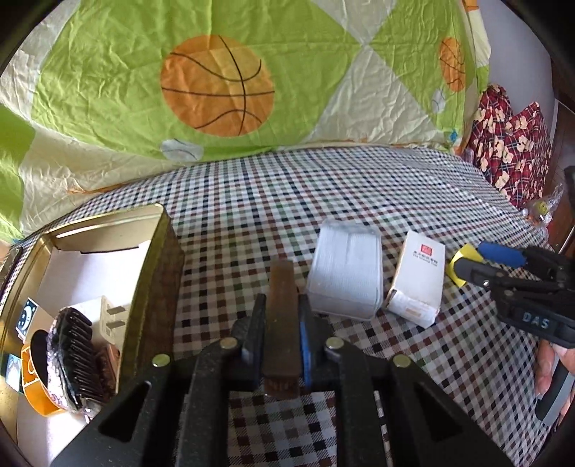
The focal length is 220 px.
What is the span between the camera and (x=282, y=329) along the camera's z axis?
94 millimetres

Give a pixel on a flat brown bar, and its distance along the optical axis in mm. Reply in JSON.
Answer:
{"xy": [281, 298], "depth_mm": 114}

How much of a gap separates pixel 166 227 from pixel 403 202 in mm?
262

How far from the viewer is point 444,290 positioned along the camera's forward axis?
0.153 m

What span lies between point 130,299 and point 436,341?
9.38 inches

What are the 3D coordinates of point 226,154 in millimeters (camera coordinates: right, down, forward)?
(-85, -143, 316)

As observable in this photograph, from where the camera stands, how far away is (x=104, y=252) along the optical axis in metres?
0.176

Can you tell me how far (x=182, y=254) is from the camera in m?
0.175

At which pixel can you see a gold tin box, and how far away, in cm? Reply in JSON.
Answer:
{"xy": [107, 230], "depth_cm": 15.8}

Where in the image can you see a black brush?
(71,352)

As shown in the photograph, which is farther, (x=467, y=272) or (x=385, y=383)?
(x=467, y=272)

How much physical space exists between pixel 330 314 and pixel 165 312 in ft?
0.362

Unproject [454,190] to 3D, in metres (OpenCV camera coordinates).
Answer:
(0.299, -0.095, 0.283)

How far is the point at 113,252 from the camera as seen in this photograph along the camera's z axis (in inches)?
6.94

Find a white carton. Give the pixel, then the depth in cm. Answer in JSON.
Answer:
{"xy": [417, 280], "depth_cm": 13.2}

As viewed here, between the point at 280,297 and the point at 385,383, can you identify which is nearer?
the point at 385,383

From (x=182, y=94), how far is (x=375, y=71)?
313 mm

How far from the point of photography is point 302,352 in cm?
7.9

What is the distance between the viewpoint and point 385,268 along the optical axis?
174 millimetres

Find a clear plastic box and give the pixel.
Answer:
(345, 273)

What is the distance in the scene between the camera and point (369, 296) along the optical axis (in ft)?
0.430

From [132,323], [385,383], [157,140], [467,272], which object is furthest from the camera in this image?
[157,140]
